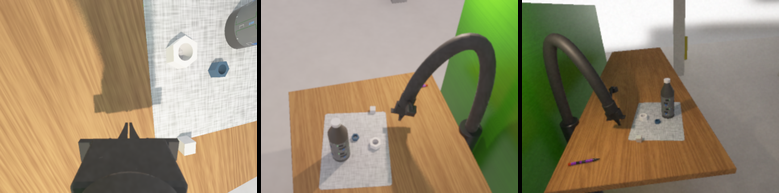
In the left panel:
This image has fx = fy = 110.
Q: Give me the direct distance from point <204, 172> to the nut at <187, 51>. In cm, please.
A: 25.3 centimeters
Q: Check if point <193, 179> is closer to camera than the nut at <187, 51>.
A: Nope
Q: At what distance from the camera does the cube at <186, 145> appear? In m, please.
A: 0.183 meters
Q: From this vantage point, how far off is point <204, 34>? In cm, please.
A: 18.0 centimeters
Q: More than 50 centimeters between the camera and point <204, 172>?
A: Nope
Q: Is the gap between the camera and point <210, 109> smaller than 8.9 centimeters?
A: Nope
